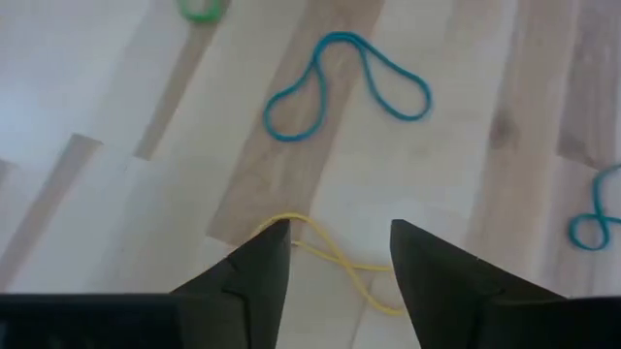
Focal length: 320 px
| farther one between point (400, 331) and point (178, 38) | Point (178, 38) |
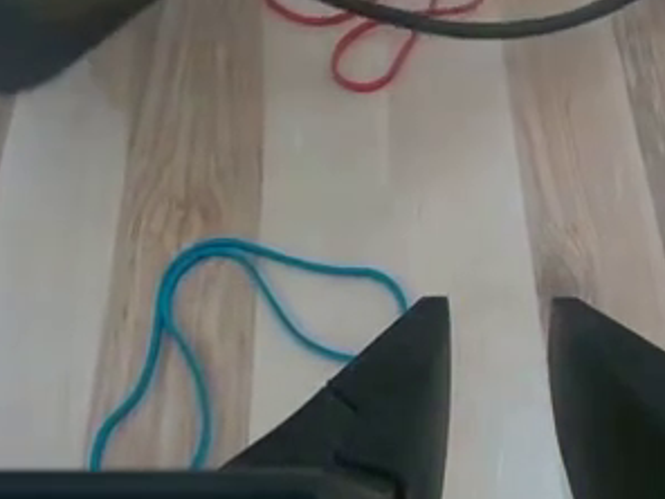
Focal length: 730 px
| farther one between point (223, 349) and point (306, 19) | Point (306, 19) |
